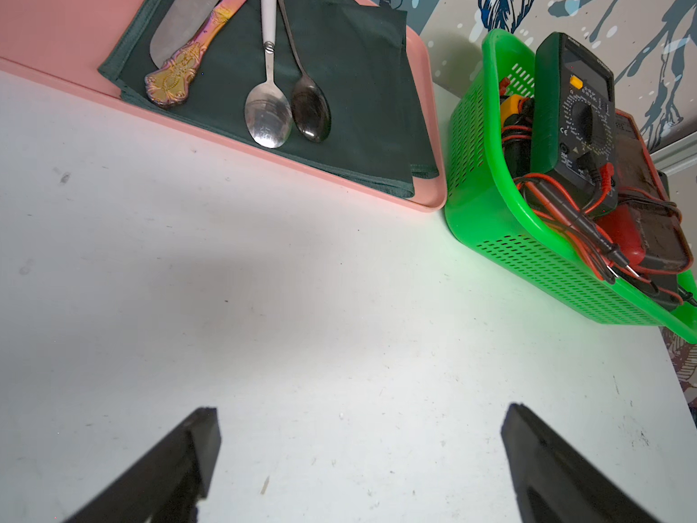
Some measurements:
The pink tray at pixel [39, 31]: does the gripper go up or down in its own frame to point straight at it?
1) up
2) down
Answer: 1)
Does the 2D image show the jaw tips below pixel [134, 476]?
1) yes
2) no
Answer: 2)
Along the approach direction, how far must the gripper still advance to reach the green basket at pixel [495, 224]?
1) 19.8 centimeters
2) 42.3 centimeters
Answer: 1)
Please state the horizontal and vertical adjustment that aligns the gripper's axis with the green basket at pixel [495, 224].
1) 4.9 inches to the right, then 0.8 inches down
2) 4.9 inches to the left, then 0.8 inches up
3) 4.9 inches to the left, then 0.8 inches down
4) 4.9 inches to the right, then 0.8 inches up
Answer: 1)
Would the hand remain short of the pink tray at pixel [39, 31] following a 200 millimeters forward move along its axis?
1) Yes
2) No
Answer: 2)
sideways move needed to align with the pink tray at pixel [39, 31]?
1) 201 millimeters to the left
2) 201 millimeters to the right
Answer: 1)
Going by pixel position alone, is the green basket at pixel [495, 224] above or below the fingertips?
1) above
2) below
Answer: 1)
